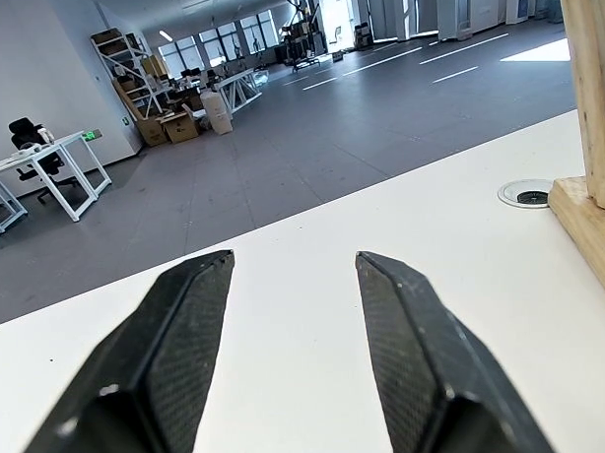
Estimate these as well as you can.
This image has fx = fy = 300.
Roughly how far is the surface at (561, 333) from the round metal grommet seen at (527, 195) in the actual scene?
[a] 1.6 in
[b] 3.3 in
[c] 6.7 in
c
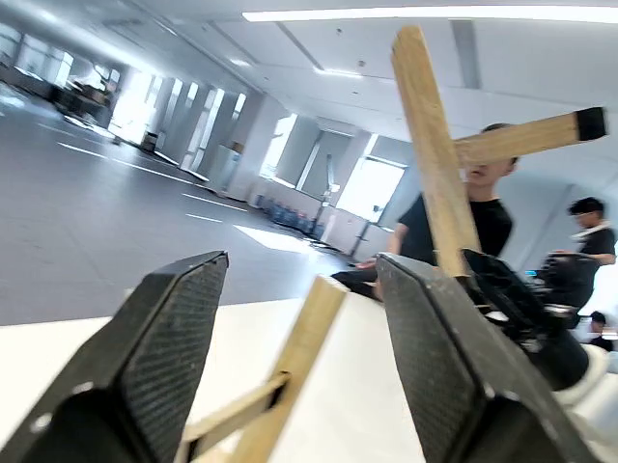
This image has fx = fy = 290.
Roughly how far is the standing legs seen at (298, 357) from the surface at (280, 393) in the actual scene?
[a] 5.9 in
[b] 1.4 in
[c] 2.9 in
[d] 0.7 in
b
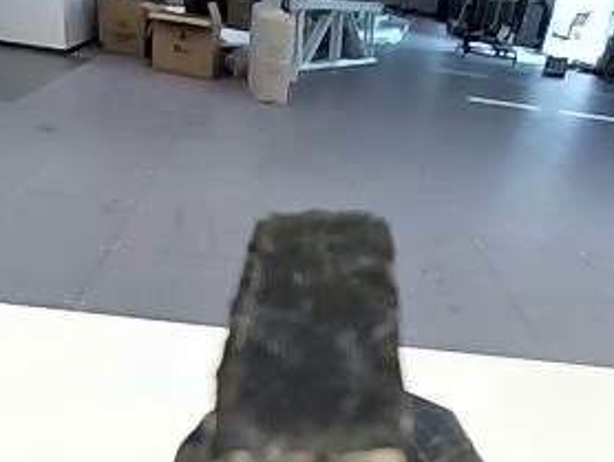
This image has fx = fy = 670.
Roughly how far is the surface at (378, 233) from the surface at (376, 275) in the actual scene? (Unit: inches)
0.3 in
